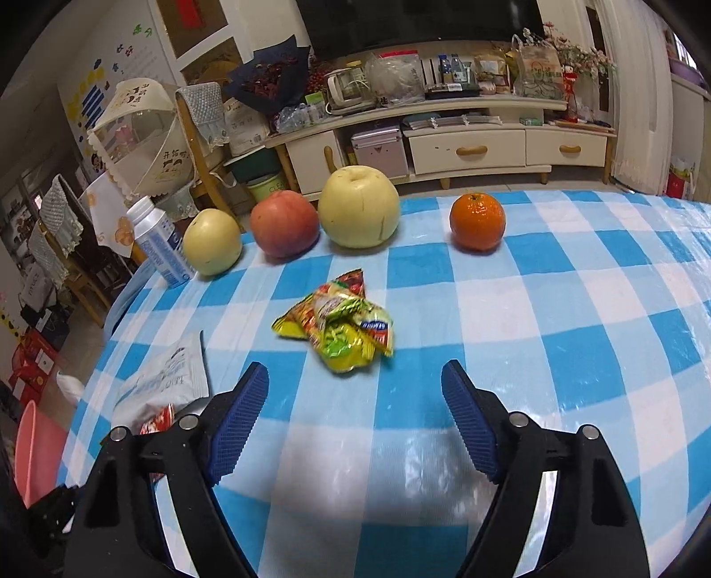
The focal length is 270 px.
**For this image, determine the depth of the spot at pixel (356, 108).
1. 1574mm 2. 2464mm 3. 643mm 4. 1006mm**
4

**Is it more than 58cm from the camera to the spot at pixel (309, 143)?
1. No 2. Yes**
2

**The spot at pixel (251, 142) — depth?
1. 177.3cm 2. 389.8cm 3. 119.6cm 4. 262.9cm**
3

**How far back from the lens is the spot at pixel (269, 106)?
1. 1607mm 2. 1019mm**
2

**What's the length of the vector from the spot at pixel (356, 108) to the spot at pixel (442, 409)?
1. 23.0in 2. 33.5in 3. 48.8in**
3

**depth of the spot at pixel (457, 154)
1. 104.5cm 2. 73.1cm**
1

